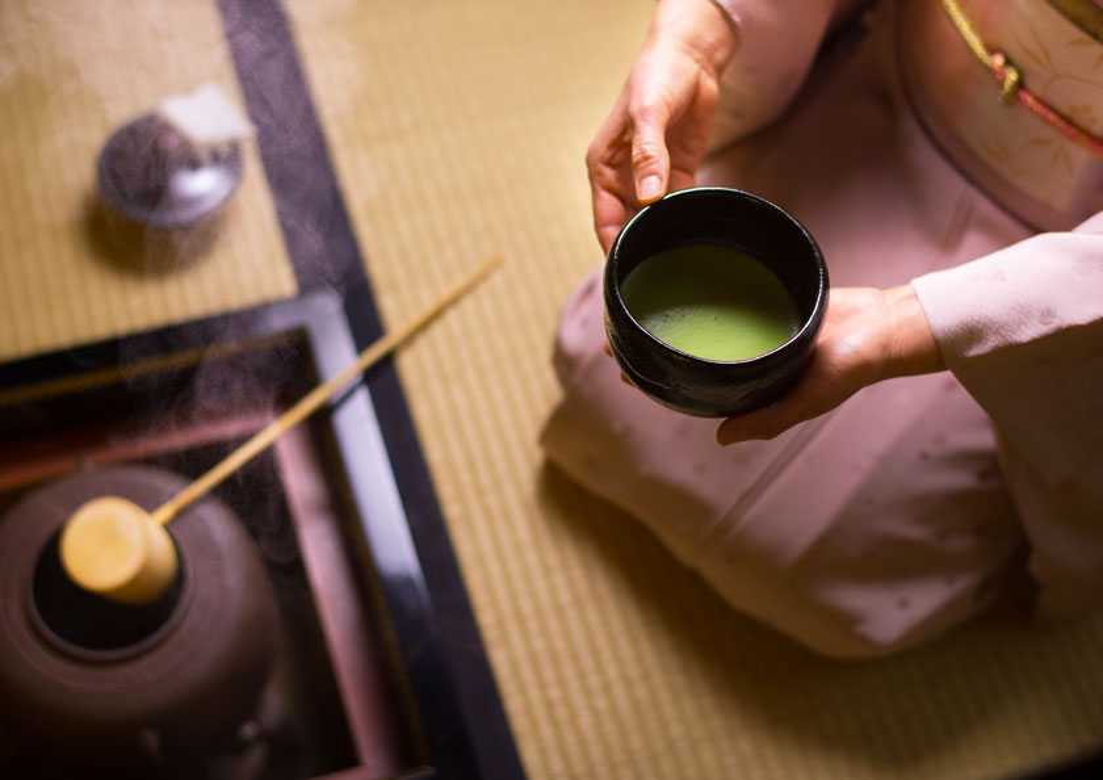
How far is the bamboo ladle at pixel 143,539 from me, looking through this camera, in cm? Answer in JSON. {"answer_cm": 87.3}
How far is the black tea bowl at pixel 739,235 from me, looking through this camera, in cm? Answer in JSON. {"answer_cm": 77.9}
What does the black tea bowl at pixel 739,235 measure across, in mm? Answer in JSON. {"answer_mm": 121}
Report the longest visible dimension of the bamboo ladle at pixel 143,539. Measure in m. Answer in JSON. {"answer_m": 0.332}
